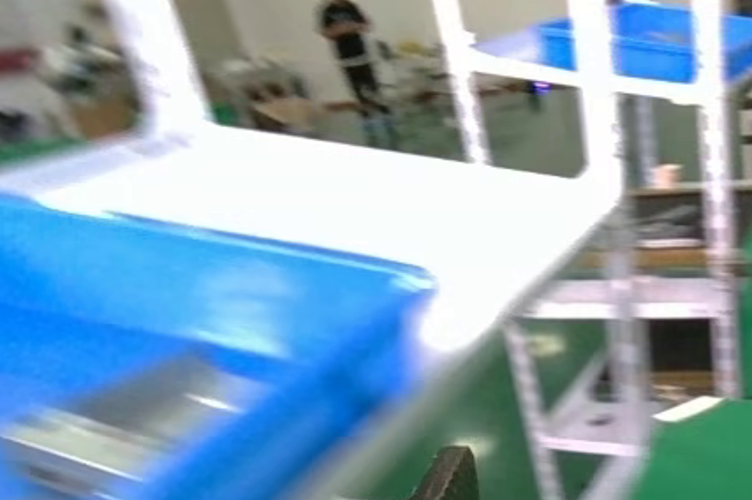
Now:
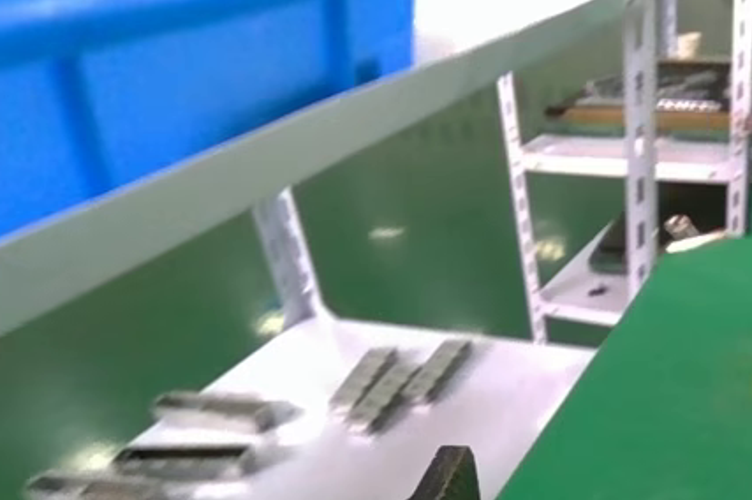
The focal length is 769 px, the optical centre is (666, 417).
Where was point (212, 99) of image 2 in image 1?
[247, 490]
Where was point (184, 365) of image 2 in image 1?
out of view
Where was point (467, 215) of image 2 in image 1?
hidden
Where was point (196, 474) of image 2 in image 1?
out of view
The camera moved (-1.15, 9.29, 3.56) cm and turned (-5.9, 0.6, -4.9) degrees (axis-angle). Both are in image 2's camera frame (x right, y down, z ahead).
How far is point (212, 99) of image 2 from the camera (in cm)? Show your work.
Same point in image 1: (247, 490)
Lens distortion: small
Corrected for the turn = (247, 490) rotated by (5.9, -0.6, 4.9) degrees = (236, 374)
Shift in y = 374 - 99 = 275 px
Pixels from centre = 374 - 417 = -43 px
Depth = (focal length × move down - pixels from centre × move ahead) / shift = (769 × 9.29 - (-43) × 3.56) / 275 = (7144.01 - (-153.08)) / 275 = 7297.09 / 275 = 26.5 cm
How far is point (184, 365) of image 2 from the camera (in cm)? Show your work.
Same point in image 1: out of view, so can't triangulate
Depth ≈ 226.3 cm
